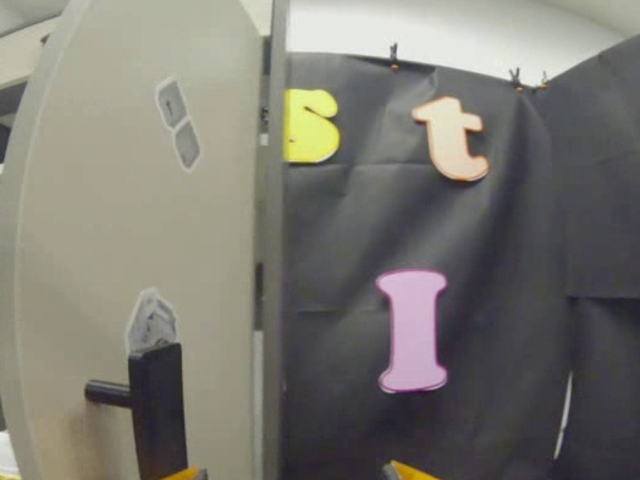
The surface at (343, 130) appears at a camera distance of 39.2in.
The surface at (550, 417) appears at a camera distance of 32.1in.
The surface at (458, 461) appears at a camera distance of 31.5in.
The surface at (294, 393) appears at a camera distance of 32.9in.
